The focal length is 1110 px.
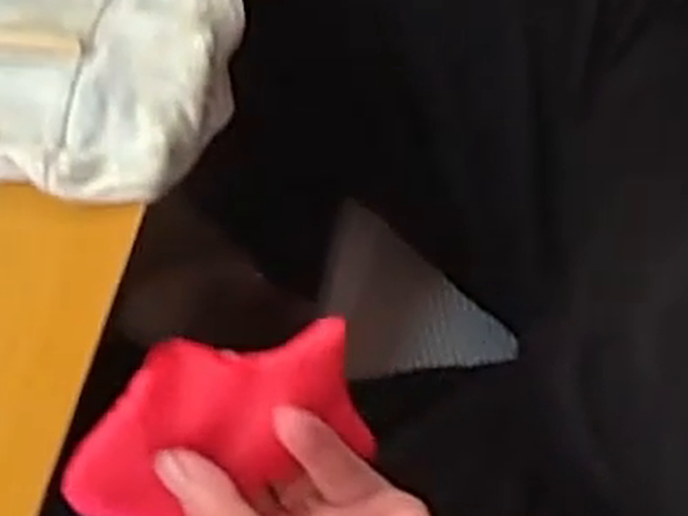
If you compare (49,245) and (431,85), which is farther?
(431,85)

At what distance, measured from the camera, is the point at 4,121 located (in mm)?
424

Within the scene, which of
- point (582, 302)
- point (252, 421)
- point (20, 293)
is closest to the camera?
point (252, 421)

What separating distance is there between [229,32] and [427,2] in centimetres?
9.7

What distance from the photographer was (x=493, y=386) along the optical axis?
51.9 centimetres

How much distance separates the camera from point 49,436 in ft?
1.319

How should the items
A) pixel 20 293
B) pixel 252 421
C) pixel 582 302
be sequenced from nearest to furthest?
pixel 252 421 → pixel 20 293 → pixel 582 302

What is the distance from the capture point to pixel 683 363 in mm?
370

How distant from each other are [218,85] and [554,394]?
191 mm

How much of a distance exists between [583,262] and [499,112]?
77 millimetres

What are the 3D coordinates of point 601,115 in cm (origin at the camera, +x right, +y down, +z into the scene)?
(10.9, -6.1, 48.9)

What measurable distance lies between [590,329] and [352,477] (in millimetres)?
134

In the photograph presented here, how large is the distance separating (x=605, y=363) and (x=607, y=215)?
0.066m

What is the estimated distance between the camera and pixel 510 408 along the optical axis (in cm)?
49.2

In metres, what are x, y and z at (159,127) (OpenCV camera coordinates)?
(-0.073, -0.051, 0.434)

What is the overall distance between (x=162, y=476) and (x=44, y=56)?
17.9 centimetres

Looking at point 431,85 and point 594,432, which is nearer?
point 594,432

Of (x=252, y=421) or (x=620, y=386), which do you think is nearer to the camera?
(x=252, y=421)

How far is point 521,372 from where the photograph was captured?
528 millimetres

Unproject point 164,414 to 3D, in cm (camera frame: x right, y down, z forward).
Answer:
(-6.0, 5.2, 36.7)

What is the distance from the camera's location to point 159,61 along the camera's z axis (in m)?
0.437

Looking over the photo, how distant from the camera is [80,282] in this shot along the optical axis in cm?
42.0

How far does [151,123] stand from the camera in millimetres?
434
